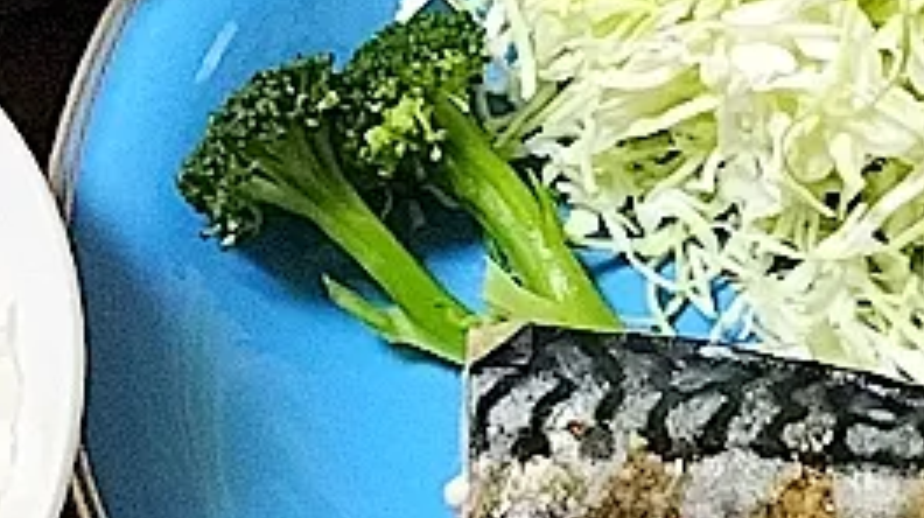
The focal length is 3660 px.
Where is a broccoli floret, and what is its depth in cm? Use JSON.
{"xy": [460, 162], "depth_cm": 61.7}
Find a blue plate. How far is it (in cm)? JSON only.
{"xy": [358, 439], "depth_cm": 59.9}
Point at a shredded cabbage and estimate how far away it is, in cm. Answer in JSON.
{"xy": [845, 57], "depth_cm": 61.8}
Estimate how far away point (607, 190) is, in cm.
62.5
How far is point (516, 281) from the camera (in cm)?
61.2
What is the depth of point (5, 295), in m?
0.580
